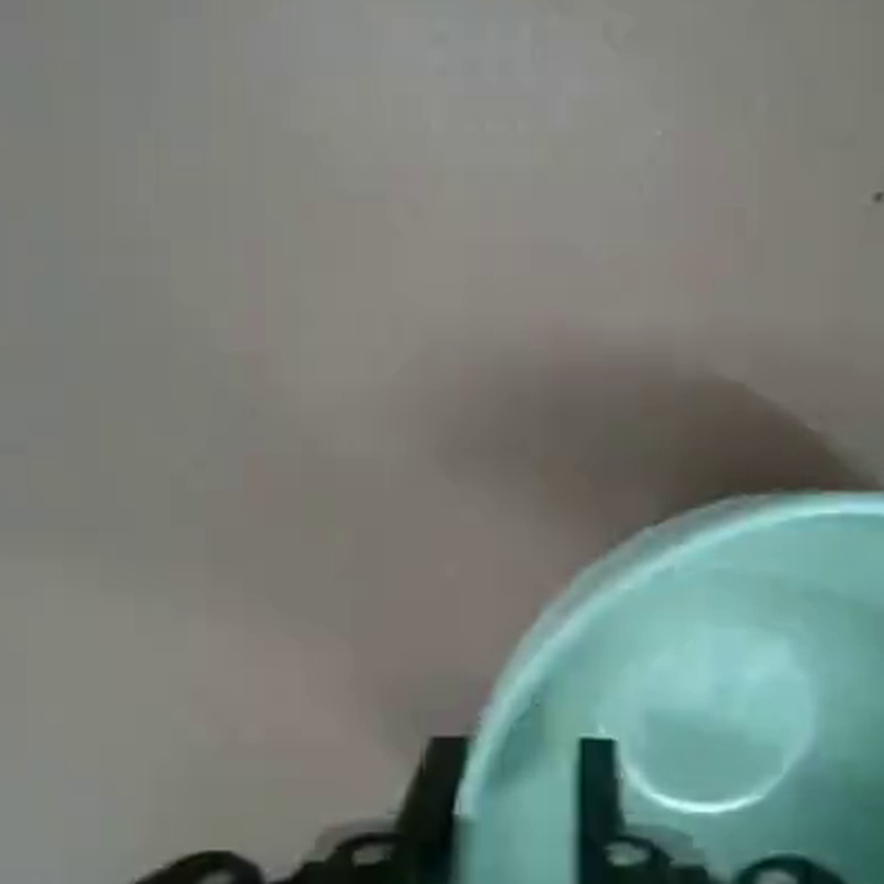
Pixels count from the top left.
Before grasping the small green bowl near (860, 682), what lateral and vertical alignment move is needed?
0.067 m right and 0.011 m up

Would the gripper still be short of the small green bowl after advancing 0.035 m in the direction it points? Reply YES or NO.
NO

